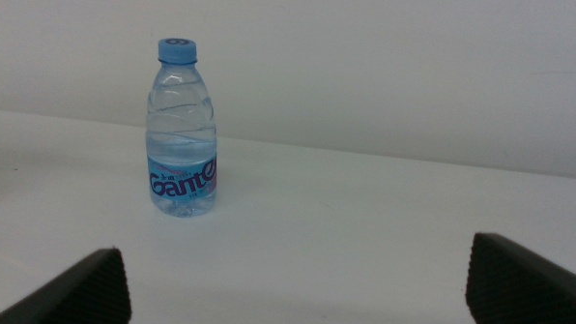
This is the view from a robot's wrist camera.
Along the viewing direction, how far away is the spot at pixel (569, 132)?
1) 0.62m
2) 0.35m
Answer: 1
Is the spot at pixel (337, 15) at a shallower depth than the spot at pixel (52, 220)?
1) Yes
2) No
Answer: 2
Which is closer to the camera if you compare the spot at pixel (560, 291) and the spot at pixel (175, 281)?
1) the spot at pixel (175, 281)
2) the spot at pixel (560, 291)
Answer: 2
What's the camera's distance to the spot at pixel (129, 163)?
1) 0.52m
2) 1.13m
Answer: 1
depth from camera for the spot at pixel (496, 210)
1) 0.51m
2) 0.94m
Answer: 1
